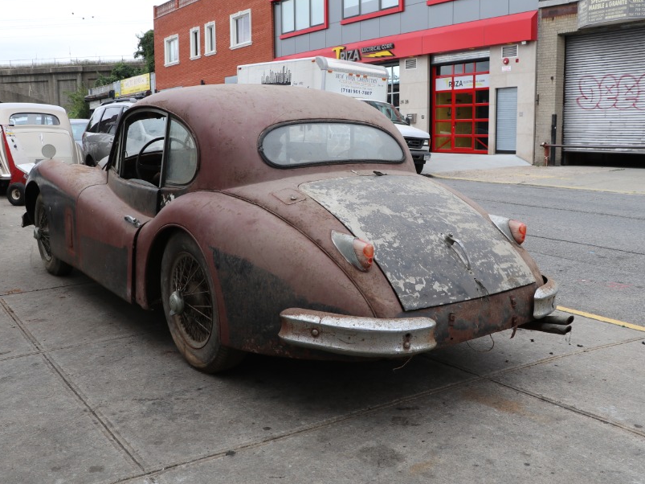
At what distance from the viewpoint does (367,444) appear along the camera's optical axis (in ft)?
11.1

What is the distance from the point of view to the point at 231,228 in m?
3.97

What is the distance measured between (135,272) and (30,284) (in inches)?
89.6

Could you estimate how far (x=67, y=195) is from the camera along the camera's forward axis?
5.86m

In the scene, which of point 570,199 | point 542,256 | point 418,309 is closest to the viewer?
point 418,309

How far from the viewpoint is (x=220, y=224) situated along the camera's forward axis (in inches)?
159

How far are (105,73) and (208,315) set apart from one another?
69.4 meters

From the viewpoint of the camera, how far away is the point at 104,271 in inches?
205

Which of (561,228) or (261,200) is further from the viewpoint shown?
(561,228)

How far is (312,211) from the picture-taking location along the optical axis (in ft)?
13.0

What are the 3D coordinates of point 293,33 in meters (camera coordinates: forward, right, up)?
(32.70, -1.29, 9.25)

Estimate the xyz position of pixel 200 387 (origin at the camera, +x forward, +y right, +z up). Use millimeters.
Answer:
(4066, -679, -811)

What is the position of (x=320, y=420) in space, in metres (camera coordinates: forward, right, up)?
(3.64, -0.01, -0.89)

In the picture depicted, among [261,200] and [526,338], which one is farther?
[526,338]

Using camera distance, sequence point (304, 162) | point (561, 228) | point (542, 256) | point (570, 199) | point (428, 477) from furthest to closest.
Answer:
point (570, 199), point (561, 228), point (542, 256), point (304, 162), point (428, 477)

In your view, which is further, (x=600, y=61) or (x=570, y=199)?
(x=600, y=61)

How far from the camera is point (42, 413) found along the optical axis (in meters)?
3.72

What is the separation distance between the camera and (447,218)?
420 cm

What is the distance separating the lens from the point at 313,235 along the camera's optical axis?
3.79 metres

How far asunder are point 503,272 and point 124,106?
482 inches

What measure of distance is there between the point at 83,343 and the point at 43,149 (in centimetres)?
959

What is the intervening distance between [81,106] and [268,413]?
64299 millimetres

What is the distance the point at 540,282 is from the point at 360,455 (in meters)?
1.60
